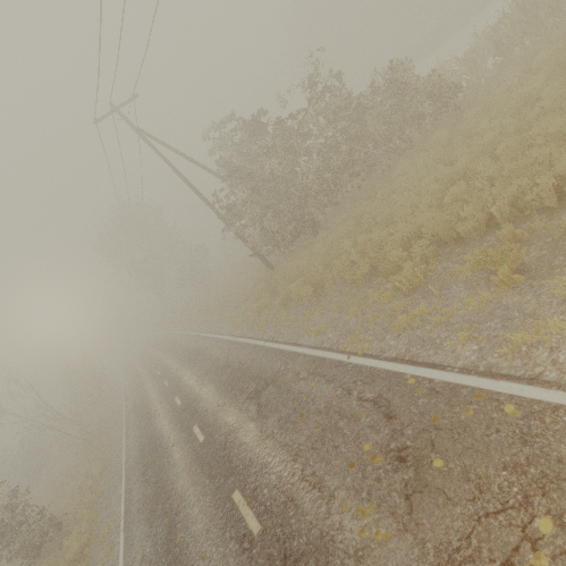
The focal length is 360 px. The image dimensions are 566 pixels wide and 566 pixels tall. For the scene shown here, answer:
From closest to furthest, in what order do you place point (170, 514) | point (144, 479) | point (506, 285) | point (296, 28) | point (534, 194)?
point (506, 285) → point (534, 194) → point (170, 514) → point (144, 479) → point (296, 28)

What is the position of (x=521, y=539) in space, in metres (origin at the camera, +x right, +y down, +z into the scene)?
(2.21, 2.39, 3.60)

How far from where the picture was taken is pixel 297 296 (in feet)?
43.8

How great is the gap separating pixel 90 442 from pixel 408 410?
27828mm

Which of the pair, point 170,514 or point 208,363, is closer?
point 170,514

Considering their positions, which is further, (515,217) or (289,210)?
(289,210)

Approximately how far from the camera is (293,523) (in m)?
5.77

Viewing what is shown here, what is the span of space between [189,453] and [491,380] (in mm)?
8875

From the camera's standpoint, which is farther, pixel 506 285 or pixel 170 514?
pixel 170 514

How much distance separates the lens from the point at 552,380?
4.64 m

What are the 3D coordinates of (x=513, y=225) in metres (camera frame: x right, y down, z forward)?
(4.52, -1.15, 7.55)

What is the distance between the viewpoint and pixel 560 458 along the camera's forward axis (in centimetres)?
386

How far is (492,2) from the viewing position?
28.7 metres

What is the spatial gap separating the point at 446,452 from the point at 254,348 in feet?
29.9

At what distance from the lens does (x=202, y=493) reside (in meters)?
8.56

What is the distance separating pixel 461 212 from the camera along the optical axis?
8.49 m

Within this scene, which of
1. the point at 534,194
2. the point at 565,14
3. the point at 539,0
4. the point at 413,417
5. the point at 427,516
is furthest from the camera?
the point at 539,0

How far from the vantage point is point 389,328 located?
26.6 ft

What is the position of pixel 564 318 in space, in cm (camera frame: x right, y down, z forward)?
(375, 47, 518)

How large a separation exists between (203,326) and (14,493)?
13.8 meters
